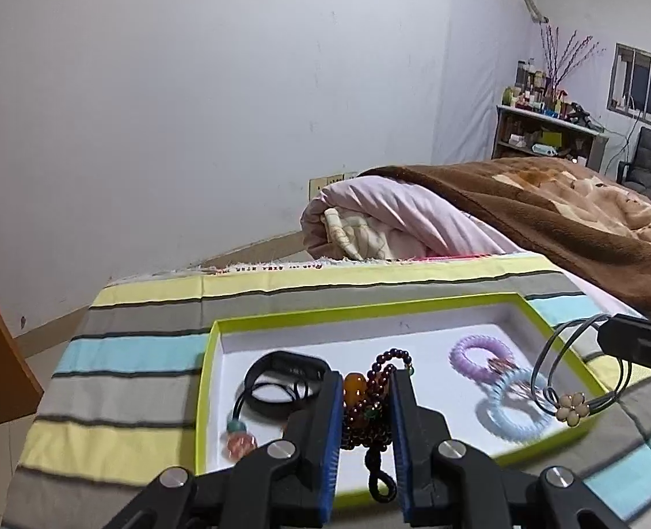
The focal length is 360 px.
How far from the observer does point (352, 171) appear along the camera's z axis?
5.041 ft

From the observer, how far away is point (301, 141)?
1322 mm

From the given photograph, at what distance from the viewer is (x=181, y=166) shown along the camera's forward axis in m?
1.086

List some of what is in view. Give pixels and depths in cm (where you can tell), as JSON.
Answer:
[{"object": "shelf", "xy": [549, 133], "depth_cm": 194.6}, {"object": "grey cord bracelet", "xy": [566, 370]}, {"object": "purple coil tie", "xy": [482, 358]}, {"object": "black band", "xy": [284, 380]}, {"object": "cream flower charm", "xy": [574, 405]}, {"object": "rolled pink quilt", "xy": [381, 218], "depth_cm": 64.3}]

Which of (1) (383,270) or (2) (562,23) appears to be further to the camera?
(2) (562,23)

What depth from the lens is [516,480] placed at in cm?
6.2

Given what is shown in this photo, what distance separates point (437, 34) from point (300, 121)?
911 millimetres

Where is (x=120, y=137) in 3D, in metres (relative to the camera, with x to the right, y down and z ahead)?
(-0.644, -0.399, 0.919)

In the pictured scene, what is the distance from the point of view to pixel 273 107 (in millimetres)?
1192

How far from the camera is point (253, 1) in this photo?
94.8 cm

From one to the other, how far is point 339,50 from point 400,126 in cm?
51.5

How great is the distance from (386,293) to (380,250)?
27.5 centimetres

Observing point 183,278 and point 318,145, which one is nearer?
point 183,278

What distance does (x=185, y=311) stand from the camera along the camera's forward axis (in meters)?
0.331

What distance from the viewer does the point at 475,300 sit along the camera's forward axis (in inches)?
11.89

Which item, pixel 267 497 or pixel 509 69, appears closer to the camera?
pixel 267 497

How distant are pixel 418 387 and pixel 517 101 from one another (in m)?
2.442

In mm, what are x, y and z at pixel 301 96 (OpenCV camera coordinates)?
(-101, -635, 1236)
